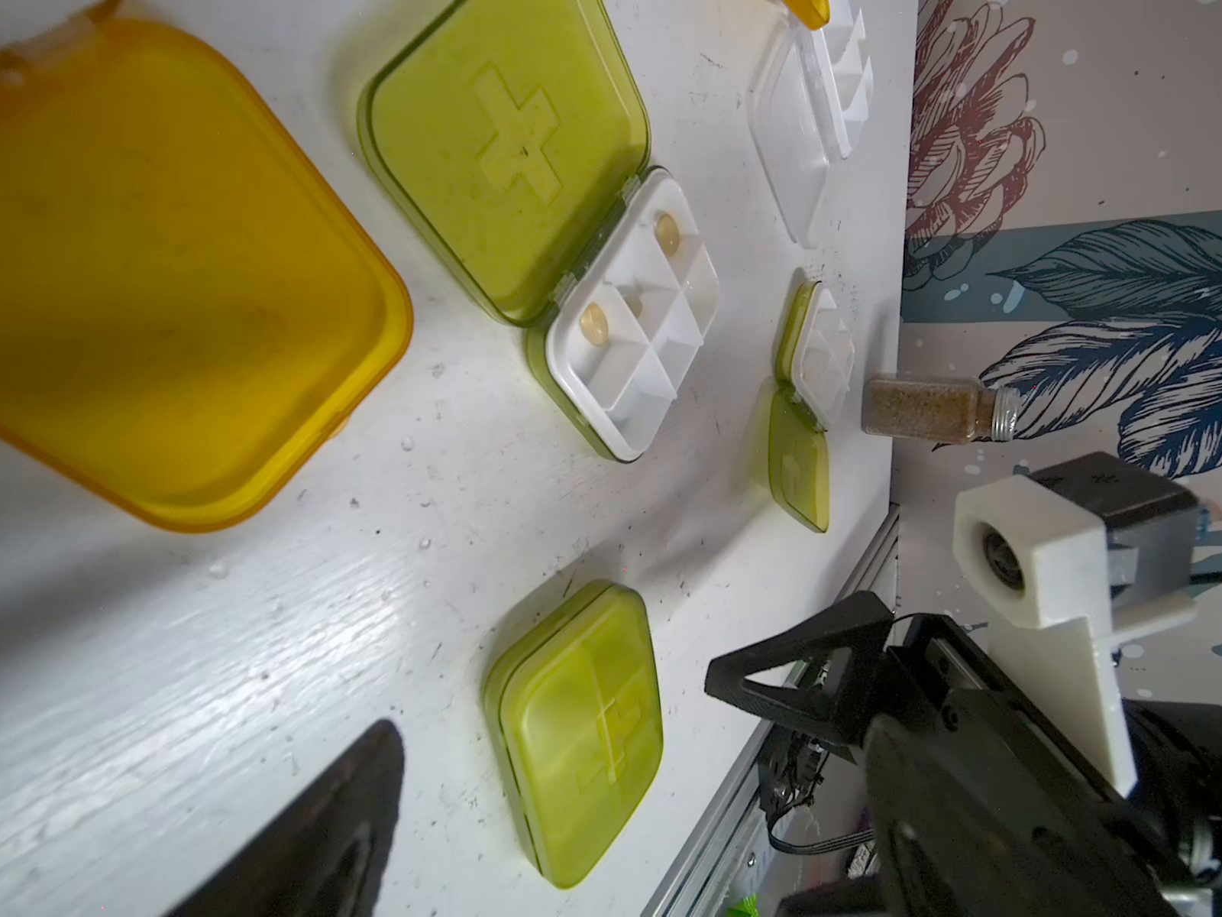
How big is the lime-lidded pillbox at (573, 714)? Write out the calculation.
Actual size ≈ 10.0 cm
Edge pixels: (555, 609), (599, 858)
Apparent size = √((599 - 555)² + (858 - 609)²) = 253 px
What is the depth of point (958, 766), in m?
0.177
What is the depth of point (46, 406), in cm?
9.1
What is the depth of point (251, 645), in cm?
12.3
